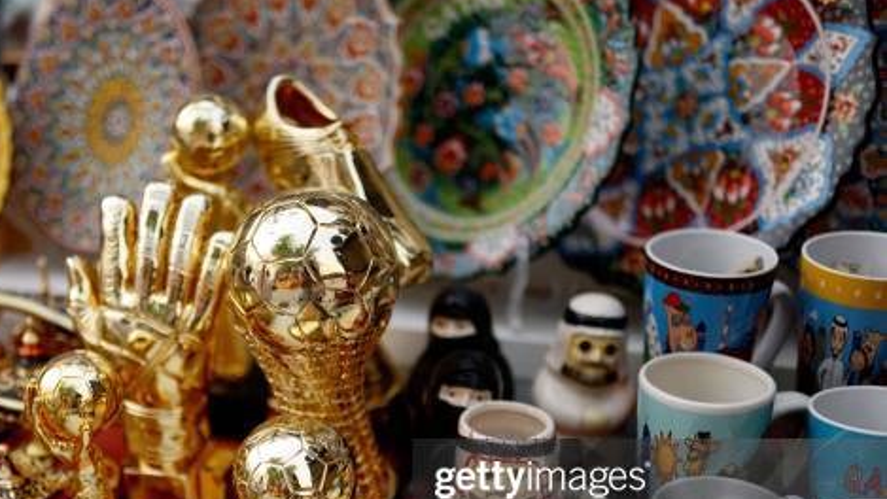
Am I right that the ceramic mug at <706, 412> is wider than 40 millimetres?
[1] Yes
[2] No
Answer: 1
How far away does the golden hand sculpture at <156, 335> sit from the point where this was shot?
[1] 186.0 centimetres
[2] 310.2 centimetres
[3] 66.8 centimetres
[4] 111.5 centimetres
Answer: 4
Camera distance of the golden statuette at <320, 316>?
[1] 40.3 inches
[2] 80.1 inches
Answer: 1
